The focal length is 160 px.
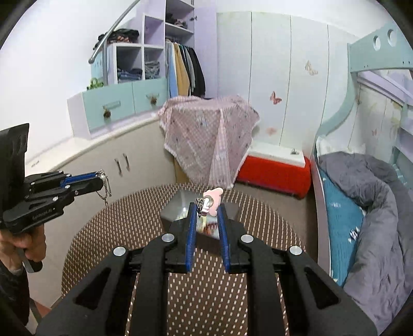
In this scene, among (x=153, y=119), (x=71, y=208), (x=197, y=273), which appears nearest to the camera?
(x=197, y=273)

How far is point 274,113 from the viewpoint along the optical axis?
143.7cm

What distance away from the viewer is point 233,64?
1.356 metres

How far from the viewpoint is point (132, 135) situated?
91.5 cm

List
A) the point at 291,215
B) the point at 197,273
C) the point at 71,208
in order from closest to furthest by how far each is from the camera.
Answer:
the point at 197,273 < the point at 71,208 < the point at 291,215

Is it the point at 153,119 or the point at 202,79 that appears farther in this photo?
the point at 202,79

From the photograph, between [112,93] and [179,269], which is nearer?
[179,269]

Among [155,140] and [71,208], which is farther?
[155,140]

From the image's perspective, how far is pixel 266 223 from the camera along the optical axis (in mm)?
353

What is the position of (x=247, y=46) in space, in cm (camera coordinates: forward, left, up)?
(119.6, -41.2, 121.4)

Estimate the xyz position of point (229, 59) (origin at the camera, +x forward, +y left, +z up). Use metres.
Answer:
(1.348, -0.241, 1.116)

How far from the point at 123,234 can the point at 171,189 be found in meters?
0.204

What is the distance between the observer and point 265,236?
32.2 centimetres

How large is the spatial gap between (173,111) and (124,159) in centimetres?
49.5

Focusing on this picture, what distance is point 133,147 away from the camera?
3.123 feet

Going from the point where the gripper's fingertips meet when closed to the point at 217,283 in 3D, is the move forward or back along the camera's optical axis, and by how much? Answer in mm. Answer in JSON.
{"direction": "forward", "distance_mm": 107}

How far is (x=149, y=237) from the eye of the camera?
12.74 inches

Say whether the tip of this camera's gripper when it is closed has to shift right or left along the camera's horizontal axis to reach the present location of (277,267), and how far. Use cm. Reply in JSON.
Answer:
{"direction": "right", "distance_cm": 3.4}

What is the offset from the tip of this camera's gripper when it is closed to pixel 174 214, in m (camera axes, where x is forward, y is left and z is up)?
(0.174, 0.063, -0.053)

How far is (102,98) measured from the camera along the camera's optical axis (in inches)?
28.74

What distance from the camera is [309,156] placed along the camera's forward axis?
1450 mm

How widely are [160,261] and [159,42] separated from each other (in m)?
1.473

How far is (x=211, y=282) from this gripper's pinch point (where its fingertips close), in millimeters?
202

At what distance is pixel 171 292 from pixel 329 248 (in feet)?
2.450

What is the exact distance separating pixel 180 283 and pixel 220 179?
86.0cm

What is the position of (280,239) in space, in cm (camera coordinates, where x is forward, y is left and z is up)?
(31.1, -17.0, -15.9)

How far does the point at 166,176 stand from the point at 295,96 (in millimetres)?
1427
